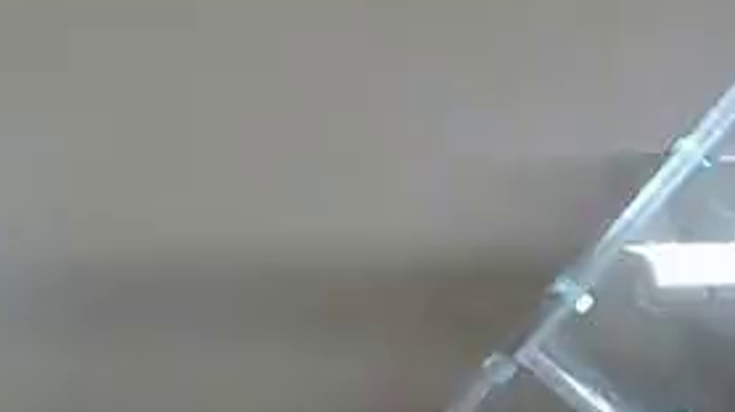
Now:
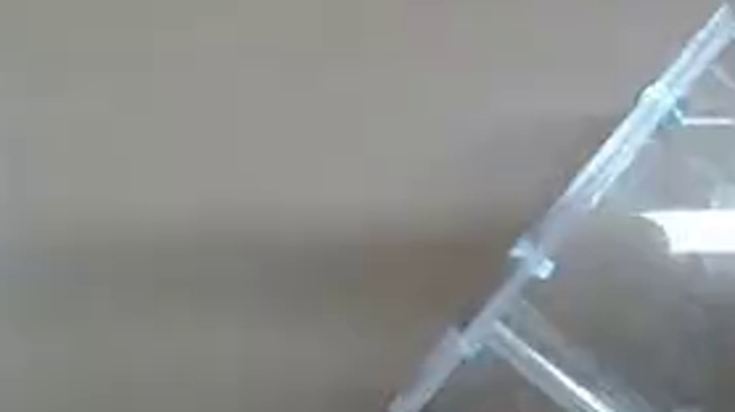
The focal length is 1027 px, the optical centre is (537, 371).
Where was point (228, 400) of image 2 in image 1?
out of view
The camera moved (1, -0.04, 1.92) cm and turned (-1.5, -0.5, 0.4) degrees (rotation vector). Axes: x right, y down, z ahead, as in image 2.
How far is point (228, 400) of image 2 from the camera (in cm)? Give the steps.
In image 1: out of view, so can't triangulate
Depth: about 37.9 cm
